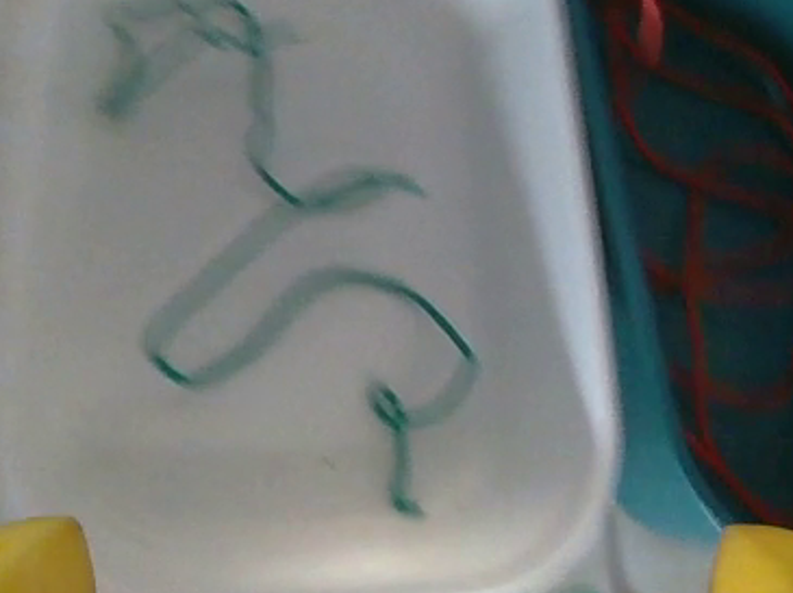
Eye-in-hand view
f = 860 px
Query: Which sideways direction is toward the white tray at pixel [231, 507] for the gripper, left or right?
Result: left
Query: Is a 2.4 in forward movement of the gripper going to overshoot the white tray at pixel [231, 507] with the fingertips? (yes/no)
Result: No.
